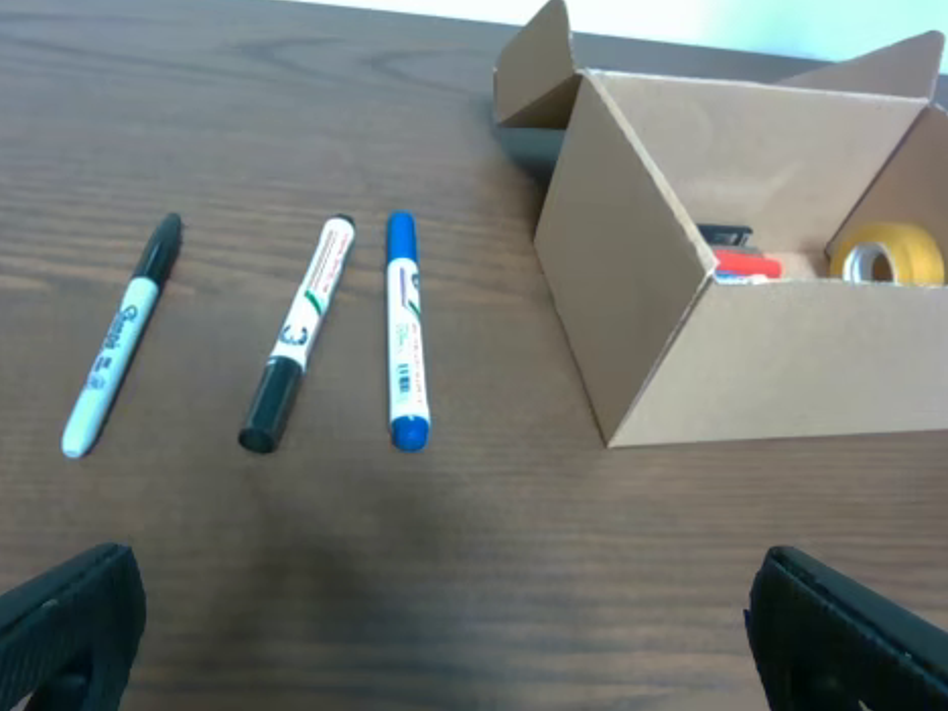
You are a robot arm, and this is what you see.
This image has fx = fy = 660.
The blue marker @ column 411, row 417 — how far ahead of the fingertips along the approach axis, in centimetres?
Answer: I'd say 14.8 centimetres.
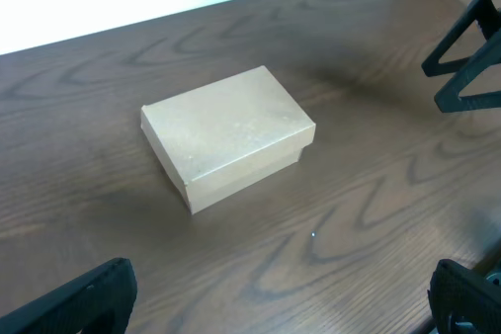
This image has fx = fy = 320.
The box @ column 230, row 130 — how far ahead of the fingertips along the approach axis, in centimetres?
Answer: I'd say 32.8 centimetres.
